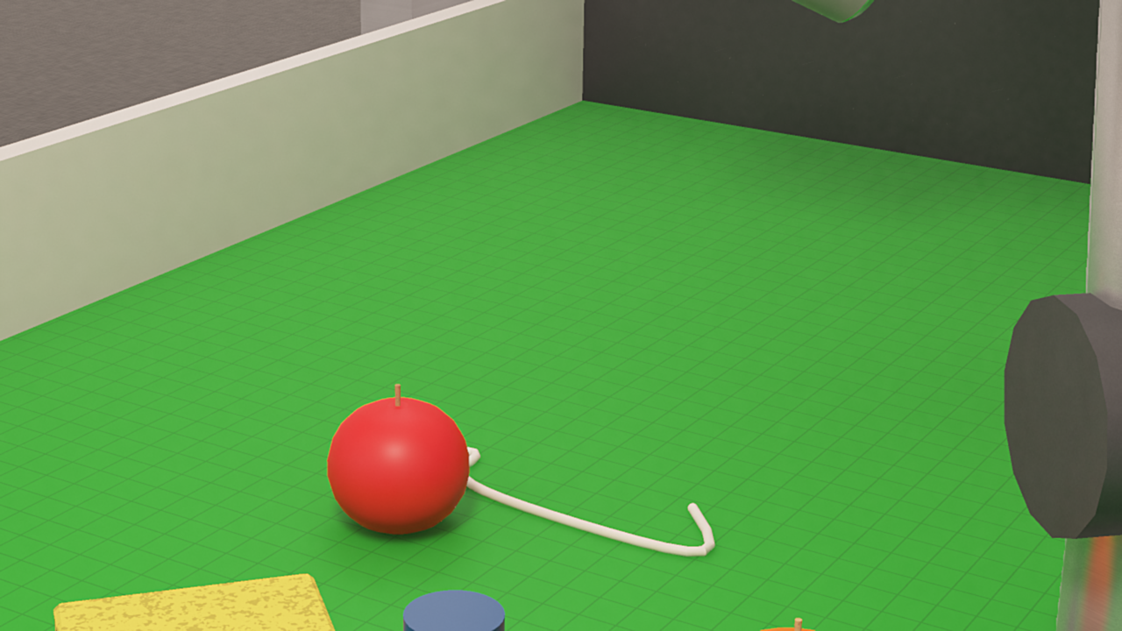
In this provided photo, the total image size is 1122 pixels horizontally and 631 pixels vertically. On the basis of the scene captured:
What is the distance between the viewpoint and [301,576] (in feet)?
2.847

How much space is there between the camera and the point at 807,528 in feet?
3.306

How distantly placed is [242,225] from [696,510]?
501mm

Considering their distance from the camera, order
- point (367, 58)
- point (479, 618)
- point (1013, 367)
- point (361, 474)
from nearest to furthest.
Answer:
point (479, 618)
point (1013, 367)
point (361, 474)
point (367, 58)

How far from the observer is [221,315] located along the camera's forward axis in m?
1.270

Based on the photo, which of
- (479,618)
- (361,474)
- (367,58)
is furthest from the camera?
(367,58)

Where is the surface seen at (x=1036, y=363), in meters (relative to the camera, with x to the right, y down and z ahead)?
(0.170, 0.017, 0.749)

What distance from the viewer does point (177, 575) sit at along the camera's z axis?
953mm

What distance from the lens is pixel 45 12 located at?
231.06 inches

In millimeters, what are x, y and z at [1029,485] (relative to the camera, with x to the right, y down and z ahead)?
(170, 62, 761)

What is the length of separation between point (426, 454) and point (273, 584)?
12.7cm

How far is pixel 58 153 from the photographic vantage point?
1.236 metres

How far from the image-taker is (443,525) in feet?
3.298

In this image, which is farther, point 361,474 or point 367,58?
point 367,58

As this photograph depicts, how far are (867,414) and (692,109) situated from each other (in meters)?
0.618

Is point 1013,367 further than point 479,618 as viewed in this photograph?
Yes

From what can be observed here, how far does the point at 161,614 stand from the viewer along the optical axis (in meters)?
0.835

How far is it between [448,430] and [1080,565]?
0.330 metres

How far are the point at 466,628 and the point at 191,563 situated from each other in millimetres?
381

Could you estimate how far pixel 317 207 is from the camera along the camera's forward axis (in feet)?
4.824

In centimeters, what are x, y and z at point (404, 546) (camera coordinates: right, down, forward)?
(-7.3, 10.8, 98.4)

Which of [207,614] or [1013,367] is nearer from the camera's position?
[1013,367]

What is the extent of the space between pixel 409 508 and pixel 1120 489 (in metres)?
0.369
